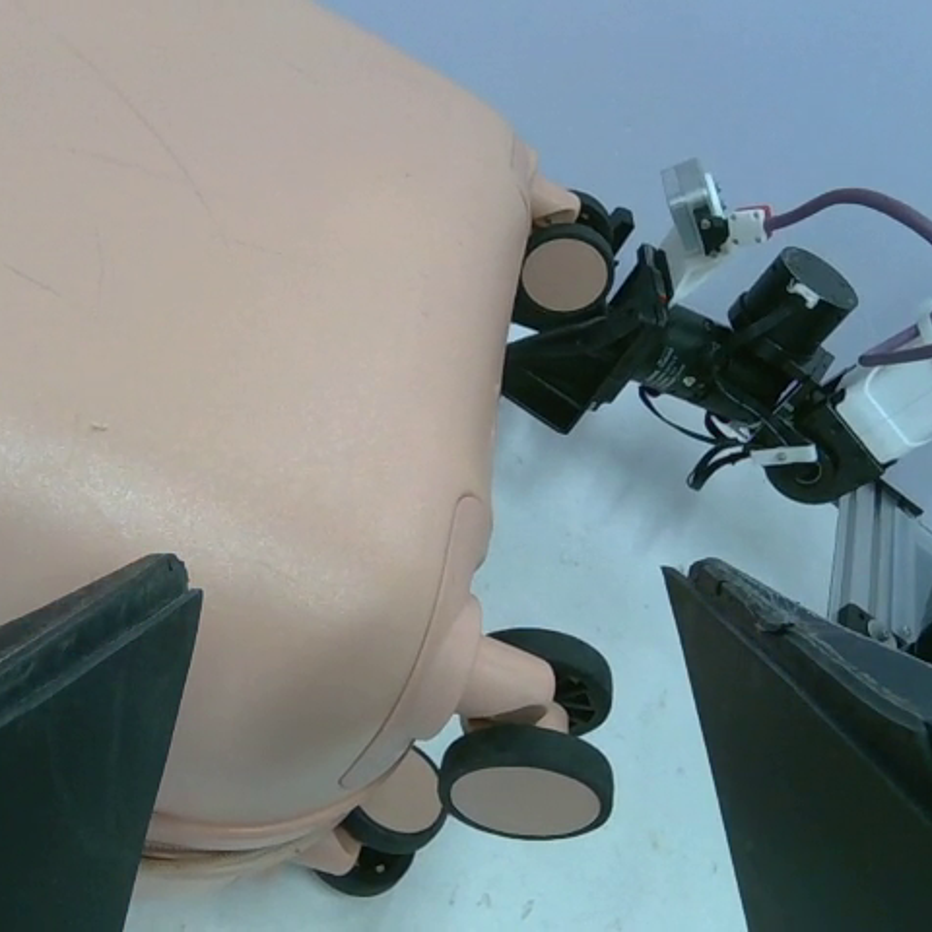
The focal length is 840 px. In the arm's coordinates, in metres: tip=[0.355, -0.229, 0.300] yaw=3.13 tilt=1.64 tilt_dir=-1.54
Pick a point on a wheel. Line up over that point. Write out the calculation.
Wheel: pixel (527, 785)
Where the gripper would land: (206, 862)
Offset right in the picture ≈ 0.078 m
Offset up in the picture ≈ 0.018 m
Picture right, in the arm's axes = (cos(yaw), sin(yaw)) = (cos(3.13), sin(3.13)) = (-1.000, 0.012)
Picture up, in the arm's axes = (-sin(yaw), cos(yaw)) = (-0.012, -1.000)
Move = offset right · picture right + offset up · picture up = 0.078 · (-1.000, 0.012) + 0.018 · (-0.012, -1.000) = (-0.078, -0.017) m
Goal = tip + move = (0.355, -0.229) + (-0.078, -0.017) = (0.277, -0.246) m
Length of the move = √((-0.078)² + (-0.017)²) = 0.080 m
Lined up before moving (within 0.02 m)? 0.080 ≥ 0.02, so no
